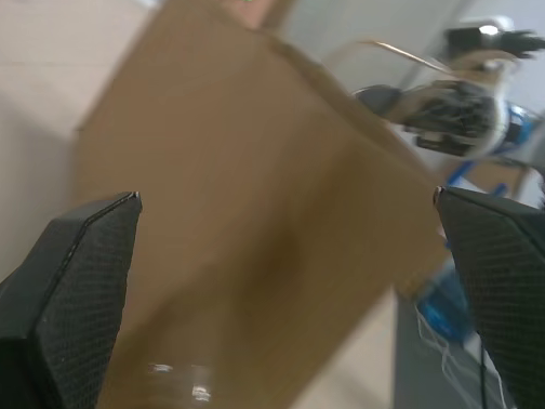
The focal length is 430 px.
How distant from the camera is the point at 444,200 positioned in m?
0.10

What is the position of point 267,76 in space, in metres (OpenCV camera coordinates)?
(-0.002, -0.046, 0.152)

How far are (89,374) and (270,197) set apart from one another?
8.2 cm

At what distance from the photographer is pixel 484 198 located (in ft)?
0.29

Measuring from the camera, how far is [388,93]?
1.097 ft

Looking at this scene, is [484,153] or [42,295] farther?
[484,153]

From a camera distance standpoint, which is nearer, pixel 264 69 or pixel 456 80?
pixel 264 69

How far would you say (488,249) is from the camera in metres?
0.08

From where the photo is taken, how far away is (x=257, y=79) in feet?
0.51

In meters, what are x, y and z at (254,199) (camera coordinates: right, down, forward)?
(-0.006, -0.002, 0.140)

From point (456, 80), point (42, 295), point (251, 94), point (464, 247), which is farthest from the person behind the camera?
point (456, 80)

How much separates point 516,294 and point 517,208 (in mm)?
16

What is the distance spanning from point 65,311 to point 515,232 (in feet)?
0.24

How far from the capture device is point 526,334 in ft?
0.24

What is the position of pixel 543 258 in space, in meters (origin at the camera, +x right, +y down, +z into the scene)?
(0.042, 0.008, 0.068)

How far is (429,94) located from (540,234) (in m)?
0.27

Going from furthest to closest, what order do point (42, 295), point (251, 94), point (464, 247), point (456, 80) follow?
point (456, 80) → point (251, 94) → point (464, 247) → point (42, 295)

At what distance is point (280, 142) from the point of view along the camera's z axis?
0.450 ft

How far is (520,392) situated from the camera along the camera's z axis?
0.07 meters

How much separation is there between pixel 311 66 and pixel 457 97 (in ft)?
0.57

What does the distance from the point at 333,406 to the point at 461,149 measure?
0.20 m

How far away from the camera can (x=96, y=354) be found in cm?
7.2

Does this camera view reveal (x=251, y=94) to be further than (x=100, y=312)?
Yes
